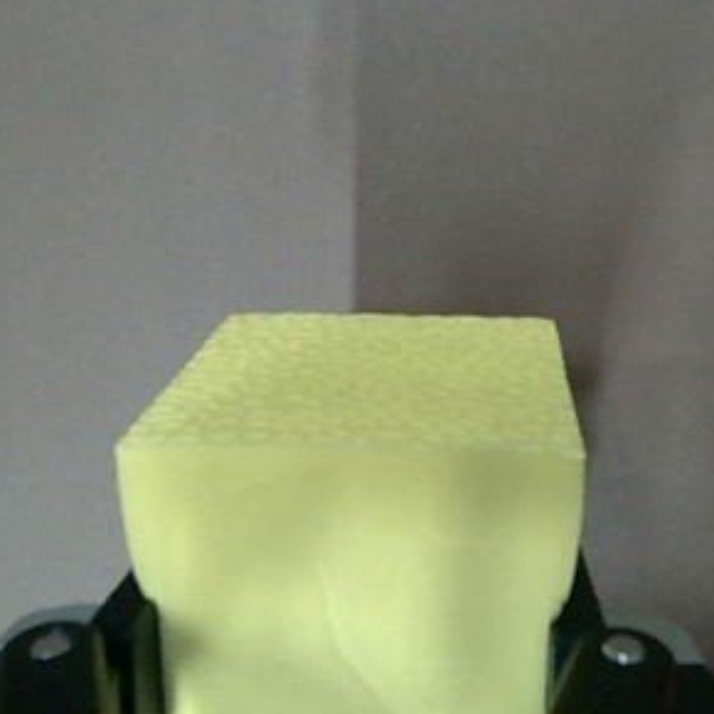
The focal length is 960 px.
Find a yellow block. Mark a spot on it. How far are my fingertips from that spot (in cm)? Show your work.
Where the fingertips would meet: pixel (368, 593), depth ≈ 16.4 cm
Yellow block: pixel (353, 491), depth ≈ 12.1 cm
Forward = object depth − fingertip depth = 12.1 − 16.4 = -4.3 cm
Right of the fingertips ≈ 0.1 cm
Down from the fingertips ≈ -2.9 cm
Total distance = √(forward² + right² + down²) = √((-4.3)² + 0.1² + (-2.9)²) = 5.2 cm
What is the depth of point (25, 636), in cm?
11.7
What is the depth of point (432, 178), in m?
0.227
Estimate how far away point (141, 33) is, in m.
0.227
